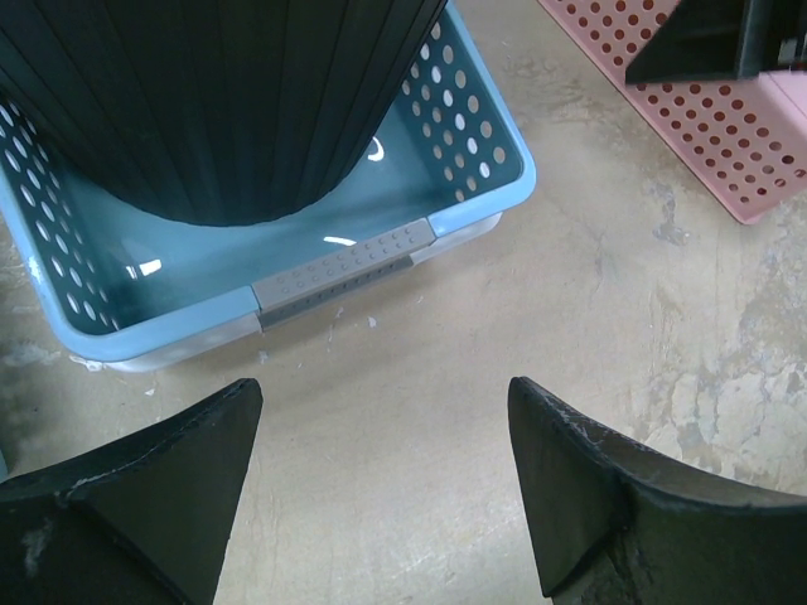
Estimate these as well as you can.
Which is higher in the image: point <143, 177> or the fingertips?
point <143, 177>
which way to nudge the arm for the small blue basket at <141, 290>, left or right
left
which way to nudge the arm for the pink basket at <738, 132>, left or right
right
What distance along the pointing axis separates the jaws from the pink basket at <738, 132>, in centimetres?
28.0
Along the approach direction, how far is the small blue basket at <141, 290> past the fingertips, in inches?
3.8
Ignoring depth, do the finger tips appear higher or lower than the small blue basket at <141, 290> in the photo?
lower
